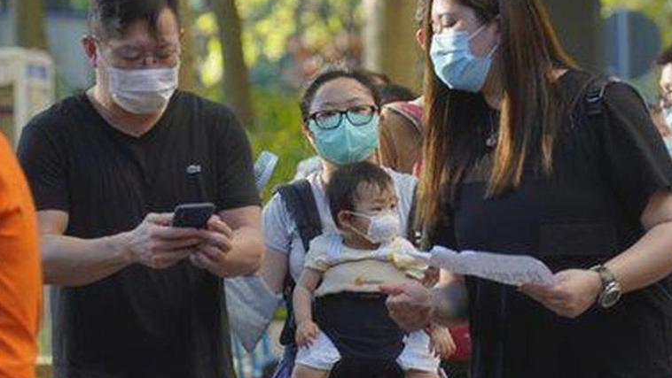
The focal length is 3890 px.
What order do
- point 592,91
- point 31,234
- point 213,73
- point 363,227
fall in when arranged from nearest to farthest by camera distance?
point 31,234 < point 592,91 < point 363,227 < point 213,73

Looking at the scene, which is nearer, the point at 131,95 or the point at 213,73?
the point at 131,95

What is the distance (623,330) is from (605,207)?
326 mm

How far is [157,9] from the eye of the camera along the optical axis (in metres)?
11.1

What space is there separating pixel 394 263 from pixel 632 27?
62.3 ft

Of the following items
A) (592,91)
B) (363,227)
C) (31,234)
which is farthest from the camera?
(363,227)

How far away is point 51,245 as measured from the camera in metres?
10.8

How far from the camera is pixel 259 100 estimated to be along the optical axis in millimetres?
48907

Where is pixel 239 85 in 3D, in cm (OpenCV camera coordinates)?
(-100, -108, 4044)

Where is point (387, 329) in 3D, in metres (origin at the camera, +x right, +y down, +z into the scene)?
(0.18, 0.48, 13.12)

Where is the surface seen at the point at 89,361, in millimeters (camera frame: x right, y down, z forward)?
(-706, 494, 11110)

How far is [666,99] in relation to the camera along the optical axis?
58.3ft

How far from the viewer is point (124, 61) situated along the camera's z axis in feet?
36.7

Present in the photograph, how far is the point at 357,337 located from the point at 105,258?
267 cm

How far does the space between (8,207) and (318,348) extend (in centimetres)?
484

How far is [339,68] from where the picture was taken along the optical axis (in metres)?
14.3

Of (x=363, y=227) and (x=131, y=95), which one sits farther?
(x=363, y=227)

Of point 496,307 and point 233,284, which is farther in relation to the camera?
point 233,284

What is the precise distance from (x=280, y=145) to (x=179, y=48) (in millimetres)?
24367

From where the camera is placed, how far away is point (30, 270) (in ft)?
27.7

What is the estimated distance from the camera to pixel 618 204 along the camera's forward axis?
32.7ft

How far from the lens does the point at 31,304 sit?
8470 mm

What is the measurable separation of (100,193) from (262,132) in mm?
29092
